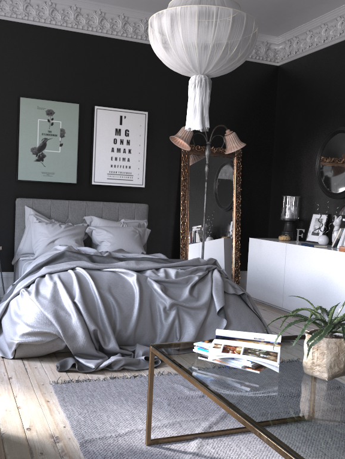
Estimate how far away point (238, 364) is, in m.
2.53
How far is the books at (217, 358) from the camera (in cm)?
257.9
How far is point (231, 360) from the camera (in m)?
2.56
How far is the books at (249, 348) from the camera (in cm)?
251.6
